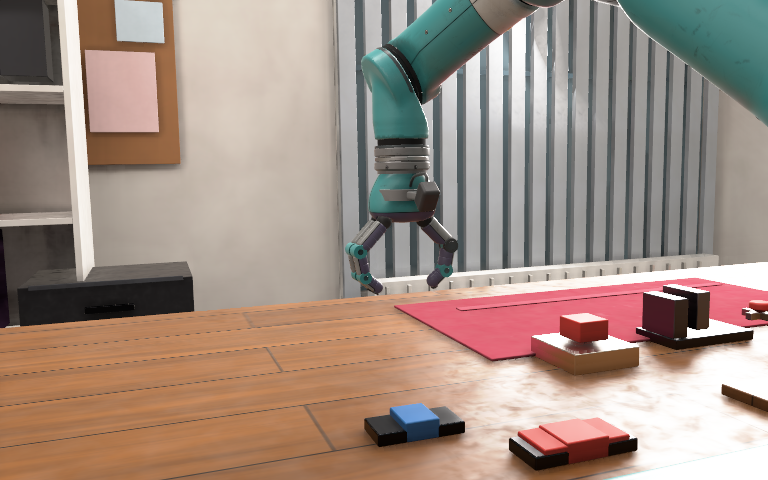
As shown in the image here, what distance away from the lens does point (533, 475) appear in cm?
59.9

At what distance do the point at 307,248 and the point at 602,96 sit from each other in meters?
1.695

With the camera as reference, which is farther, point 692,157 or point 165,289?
point 692,157

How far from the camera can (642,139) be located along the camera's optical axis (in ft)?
11.156

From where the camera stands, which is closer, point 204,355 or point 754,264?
point 204,355

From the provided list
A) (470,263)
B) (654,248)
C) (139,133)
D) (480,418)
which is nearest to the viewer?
(480,418)

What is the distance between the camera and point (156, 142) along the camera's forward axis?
2.665 meters

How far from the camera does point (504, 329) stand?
3.651ft

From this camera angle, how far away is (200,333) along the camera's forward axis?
3.772ft

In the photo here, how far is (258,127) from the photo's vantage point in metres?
2.838

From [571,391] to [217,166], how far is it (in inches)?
88.84

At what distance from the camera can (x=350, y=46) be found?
111.05 inches

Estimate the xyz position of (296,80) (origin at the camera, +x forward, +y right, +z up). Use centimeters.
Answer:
(287.5, -39.2, 71.4)

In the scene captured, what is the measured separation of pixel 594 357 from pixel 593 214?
2601 mm

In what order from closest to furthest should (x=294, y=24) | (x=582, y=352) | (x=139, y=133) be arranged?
1. (x=582, y=352)
2. (x=139, y=133)
3. (x=294, y=24)

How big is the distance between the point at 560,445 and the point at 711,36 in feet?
1.290

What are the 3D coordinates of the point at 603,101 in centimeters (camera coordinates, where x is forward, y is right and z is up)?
(329.4, 112.6, 71.0)

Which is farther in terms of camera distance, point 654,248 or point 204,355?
point 654,248

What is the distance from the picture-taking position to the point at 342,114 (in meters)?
2.838

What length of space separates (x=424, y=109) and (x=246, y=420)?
2.392 meters

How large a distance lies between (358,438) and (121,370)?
43.8 centimetres

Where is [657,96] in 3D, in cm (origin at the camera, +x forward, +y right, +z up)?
(340.6, 145.0, 76.1)

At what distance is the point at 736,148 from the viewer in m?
3.560
